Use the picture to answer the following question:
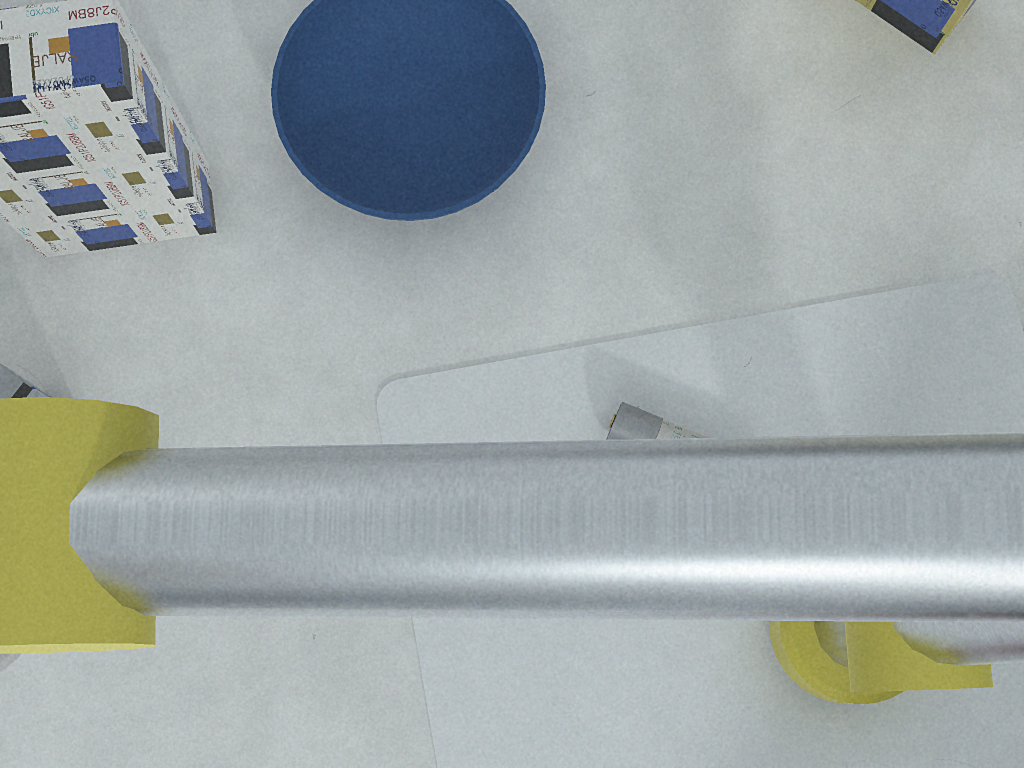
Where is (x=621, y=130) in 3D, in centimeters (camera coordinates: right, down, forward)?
(5.7, -13.2, 73.5)

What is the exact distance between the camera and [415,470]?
0.326 m

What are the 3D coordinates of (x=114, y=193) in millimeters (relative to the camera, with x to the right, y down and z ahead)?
(-183, -88, 649)

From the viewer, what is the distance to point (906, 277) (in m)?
0.719

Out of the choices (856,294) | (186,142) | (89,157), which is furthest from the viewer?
(856,294)

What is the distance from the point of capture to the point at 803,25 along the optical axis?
2.454 feet

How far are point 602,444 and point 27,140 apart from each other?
35.6 cm

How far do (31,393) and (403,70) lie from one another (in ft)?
0.832

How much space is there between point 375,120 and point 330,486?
17.12 inches

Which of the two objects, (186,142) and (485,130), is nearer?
(186,142)

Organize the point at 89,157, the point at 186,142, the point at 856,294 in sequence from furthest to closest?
the point at 856,294
the point at 186,142
the point at 89,157

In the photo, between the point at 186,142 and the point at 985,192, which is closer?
the point at 186,142

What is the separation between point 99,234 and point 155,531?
1.308 feet

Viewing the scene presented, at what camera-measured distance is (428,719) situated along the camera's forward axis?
2.200ft

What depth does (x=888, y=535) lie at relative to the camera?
0.976ft

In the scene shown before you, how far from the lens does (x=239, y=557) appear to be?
12.95 inches

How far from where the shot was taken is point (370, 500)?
323 millimetres

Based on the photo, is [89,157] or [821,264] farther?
[821,264]

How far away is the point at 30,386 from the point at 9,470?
0.309m

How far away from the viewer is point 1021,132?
0.736 meters

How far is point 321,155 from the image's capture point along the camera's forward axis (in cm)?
71.5

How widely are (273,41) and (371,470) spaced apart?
471mm

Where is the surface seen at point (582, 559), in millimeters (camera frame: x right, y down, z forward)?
(16, 39, 312)
